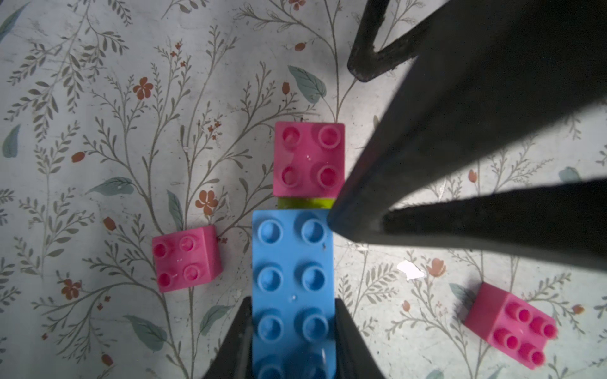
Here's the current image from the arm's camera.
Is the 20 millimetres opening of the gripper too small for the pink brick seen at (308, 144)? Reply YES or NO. YES
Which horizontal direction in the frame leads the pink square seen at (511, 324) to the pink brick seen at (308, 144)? left
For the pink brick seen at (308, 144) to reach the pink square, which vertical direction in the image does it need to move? down
